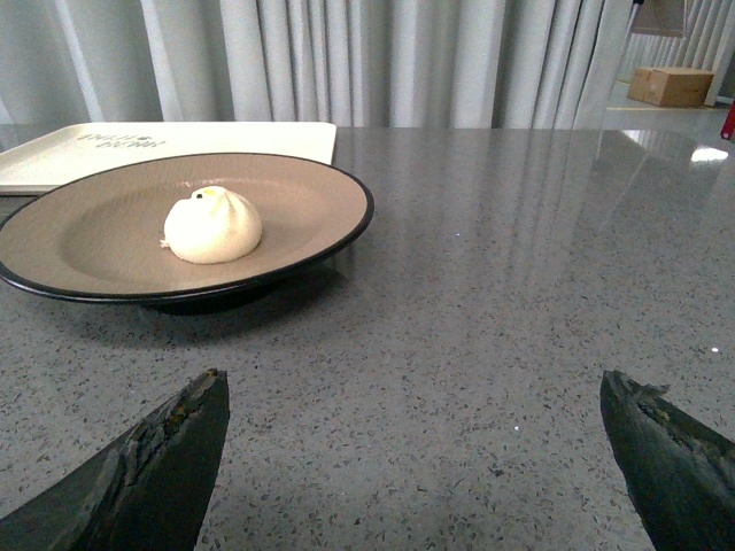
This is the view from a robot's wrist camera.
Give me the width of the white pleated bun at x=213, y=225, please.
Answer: 5.7 cm
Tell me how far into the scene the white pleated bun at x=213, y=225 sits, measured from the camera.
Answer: 26.5 cm
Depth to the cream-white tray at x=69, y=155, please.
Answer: 55.7 cm
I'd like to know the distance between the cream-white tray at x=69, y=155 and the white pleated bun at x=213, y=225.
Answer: 42.0 cm
